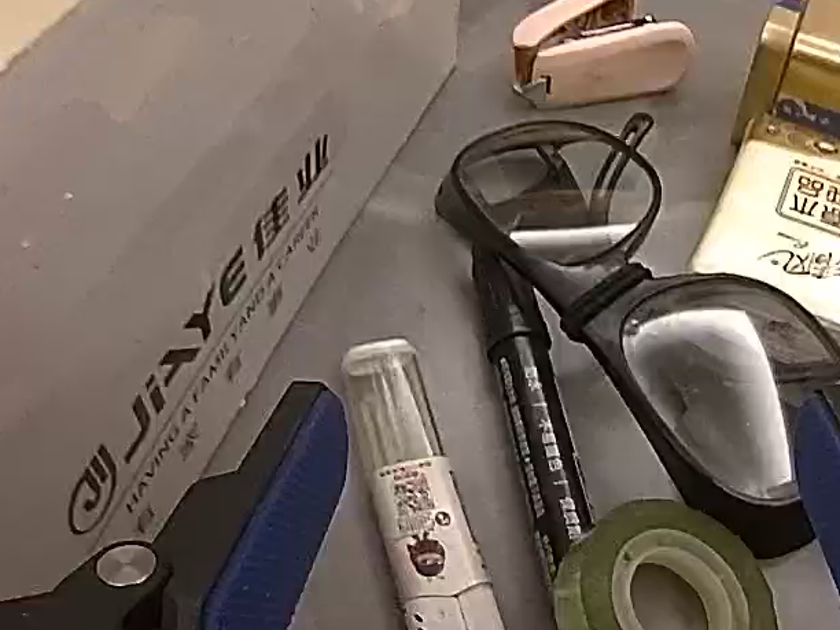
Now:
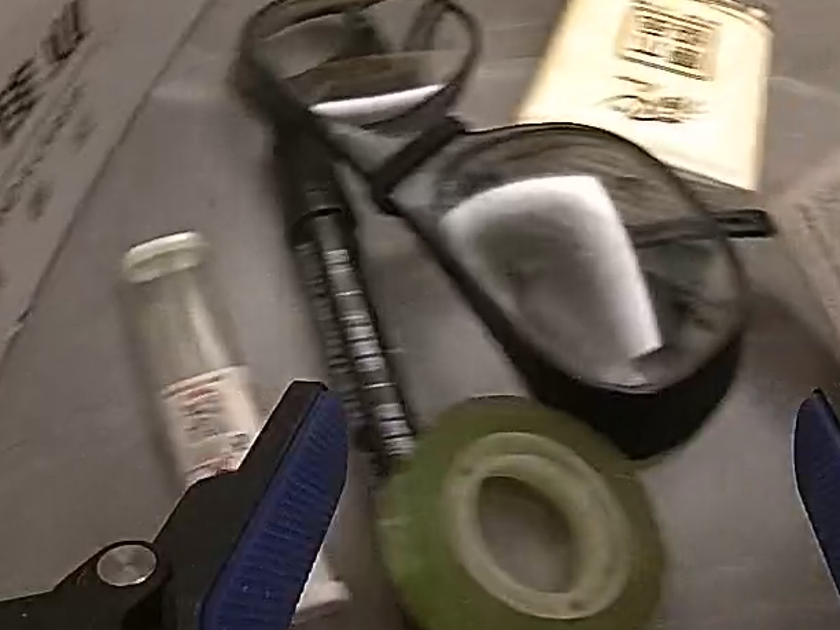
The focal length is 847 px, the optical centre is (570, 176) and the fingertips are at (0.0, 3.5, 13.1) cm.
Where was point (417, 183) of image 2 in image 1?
[605, 319]
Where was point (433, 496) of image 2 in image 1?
[598, 574]
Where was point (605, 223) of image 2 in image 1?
[753, 356]
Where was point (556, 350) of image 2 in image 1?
[706, 464]
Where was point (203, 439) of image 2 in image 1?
[410, 514]
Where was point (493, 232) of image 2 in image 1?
[659, 358]
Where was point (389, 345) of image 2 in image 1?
[568, 449]
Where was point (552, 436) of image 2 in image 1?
[697, 535]
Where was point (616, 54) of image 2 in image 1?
[777, 212]
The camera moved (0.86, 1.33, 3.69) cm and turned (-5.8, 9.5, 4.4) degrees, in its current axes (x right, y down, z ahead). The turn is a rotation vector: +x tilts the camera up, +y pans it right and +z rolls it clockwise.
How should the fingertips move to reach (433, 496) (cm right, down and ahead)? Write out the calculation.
Match in image 1: (598, 574)
Lens distortion: too large to triangulate
Depth by eye ~ 12.8 cm
Right of the camera ~ -2.2 cm
Down from the camera ~ 5.1 cm
From the fingertips = (right, down, depth) - fingertips = (-2.2, 5.1, 12.8) - (0.0, 3.5, 13.1) = (-2.2, 1.6, -0.3) cm
Is that point where the fingertips would close? maybe
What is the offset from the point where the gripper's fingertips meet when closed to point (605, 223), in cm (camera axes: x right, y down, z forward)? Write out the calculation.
Match in image 1: (753, 356)
Lens distortion: too large to triangulate
Depth by eye ~ 15.5 cm
Right of the camera = (x - centre x) * depth / focal length = (605 - 570) * 15.5 / 847 = 0.6 cm
Down from the camera = (y - centre y) * depth / focal length = (223 - 176) * 15.5 / 847 = 0.9 cm
From the fingertips = (right, down, depth) - fingertips = (0.6, 0.9, 15.5) - (0.0, 3.5, 13.1) = (0.6, -2.6, 2.4) cm
Is that point where the fingertips would close? no
